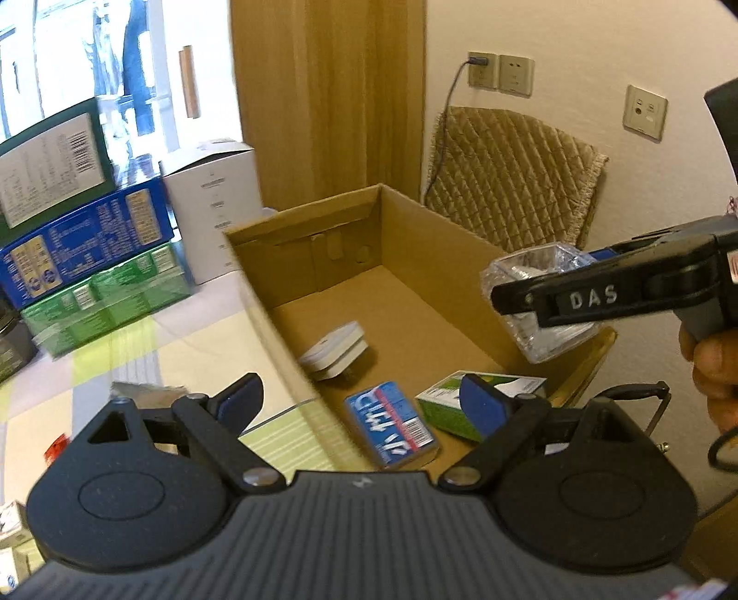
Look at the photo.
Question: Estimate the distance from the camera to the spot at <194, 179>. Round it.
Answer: 41 centimetres.

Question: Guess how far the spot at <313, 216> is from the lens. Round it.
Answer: The spot at <313, 216> sits about 40 centimetres away.

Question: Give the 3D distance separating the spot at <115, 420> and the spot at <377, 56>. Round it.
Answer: Straight line: 83 centimetres.

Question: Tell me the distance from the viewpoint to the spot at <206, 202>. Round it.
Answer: The camera is 43 centimetres from the spot at <206, 202>.

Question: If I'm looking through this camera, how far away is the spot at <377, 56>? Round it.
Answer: Somewhere near 66 centimetres.

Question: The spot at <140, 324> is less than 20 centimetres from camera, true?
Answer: No.

